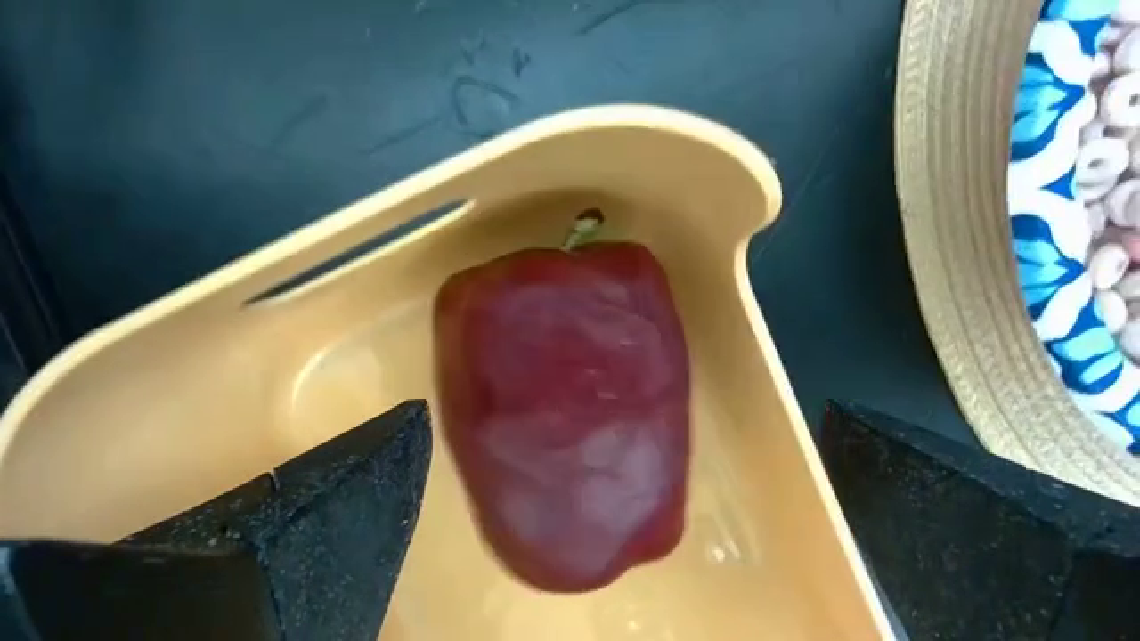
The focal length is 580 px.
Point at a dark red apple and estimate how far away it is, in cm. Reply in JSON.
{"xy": [567, 410], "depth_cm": 12.3}
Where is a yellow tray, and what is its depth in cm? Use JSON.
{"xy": [749, 358], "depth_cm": 13.6}
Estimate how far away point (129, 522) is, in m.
0.120
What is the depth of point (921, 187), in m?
0.176
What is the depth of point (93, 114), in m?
0.152
